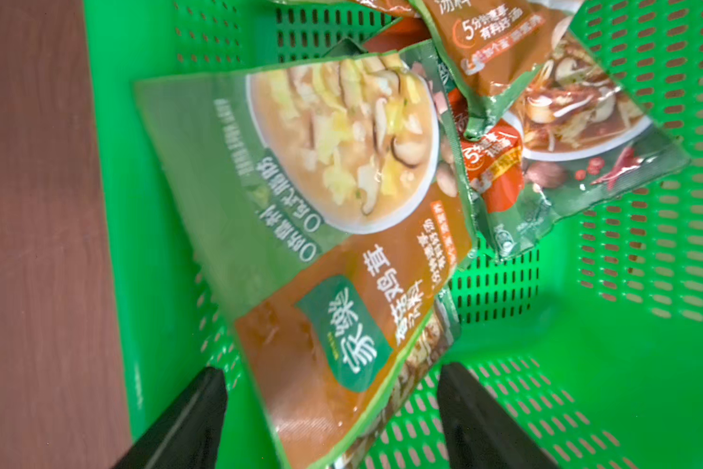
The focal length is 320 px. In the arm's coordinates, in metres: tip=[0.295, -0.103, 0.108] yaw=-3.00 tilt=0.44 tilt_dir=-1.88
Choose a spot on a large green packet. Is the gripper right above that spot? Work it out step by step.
Large green packet: pixel (321, 197)
Where the gripper would land: (303, 268)
Gap right in the picture ≈ -0.001 m
Gap up in the picture ≈ 0.047 m
Picture right, in the arm's axes = (cos(yaw), sin(yaw)) = (cos(-3.00), sin(-3.00)) = (-0.990, -0.141)
Picture up, in the arm's axes = (-sin(yaw), cos(yaw)) = (0.141, -0.990)
Move = gap right · picture right + gap up · picture up = -0.001 · (-0.990, -0.141) + 0.047 · (0.141, -0.990) = (0.008, -0.046) m
New position = tip + move = (0.295, -0.103) + (0.008, -0.046) = (0.303, -0.149) m
Distance to move = √(0.008² + (-0.046)²) = 0.047 m
Lined up (within 0.02 m)? 0.047 ≥ 0.02, so no
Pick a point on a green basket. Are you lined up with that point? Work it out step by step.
Green basket: pixel (628, 340)
Where the gripper would land: (303, 268)
Gap right in the picture ≈ 0.179 m
Gap up in the picture ≈ -0.038 m
Picture right, in the arm's axes = (cos(yaw), sin(yaw)) = (cos(-3.00), sin(-3.00)) = (-0.990, -0.141)
Picture up, in the arm's axes = (-sin(yaw), cos(yaw)) = (0.141, -0.990)
Move = gap right · picture right + gap up · picture up = 0.179 · (-0.990, -0.141) + (-0.038) · (0.141, -0.990) = (-0.183, 0.012) m
New position = tip + move = (0.295, -0.103) + (-0.183, 0.012) = (0.112, -0.091) m
Distance to move = √((-0.183)² + 0.012²) = 0.183 m
Lined up (within 0.02 m)? 0.183 ≥ 0.02, so no
